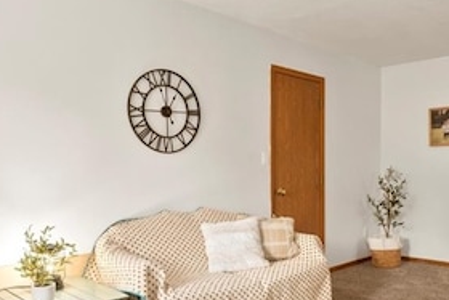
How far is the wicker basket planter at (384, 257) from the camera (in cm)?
543.8
